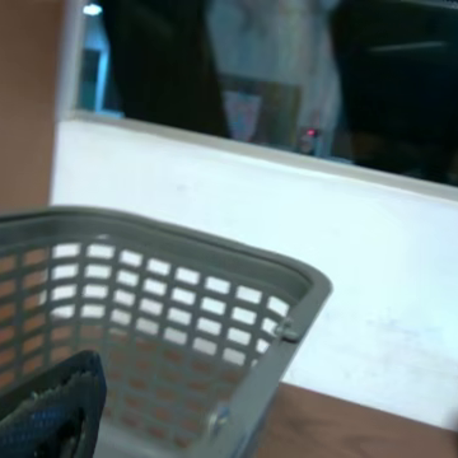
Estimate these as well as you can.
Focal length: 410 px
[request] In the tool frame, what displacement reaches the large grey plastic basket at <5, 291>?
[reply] 10.2 inches to the left, 5.9 inches down, 9.8 inches forward.
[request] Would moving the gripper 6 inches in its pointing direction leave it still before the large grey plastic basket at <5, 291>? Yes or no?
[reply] Yes.
